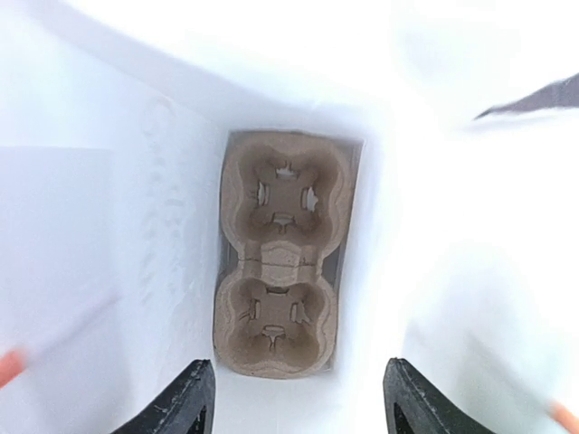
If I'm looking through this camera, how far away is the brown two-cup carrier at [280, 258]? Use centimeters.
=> 25.0 centimeters.
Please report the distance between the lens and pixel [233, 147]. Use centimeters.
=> 24.2 centimeters.
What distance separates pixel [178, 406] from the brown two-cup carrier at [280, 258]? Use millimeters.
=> 185 millimeters.
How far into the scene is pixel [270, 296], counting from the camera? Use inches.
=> 11.5 inches.
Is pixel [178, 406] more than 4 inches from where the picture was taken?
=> Nope.
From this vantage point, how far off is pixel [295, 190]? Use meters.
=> 0.289 meters.
